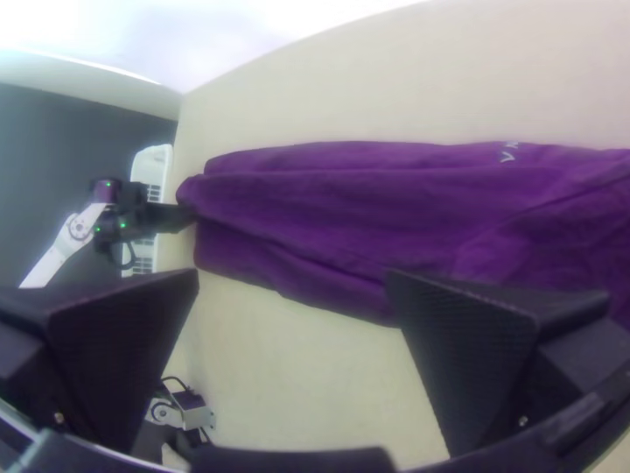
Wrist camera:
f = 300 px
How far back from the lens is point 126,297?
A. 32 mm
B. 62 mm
B
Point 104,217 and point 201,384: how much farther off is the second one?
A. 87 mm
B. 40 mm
A
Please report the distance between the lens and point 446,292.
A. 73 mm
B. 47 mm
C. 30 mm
A
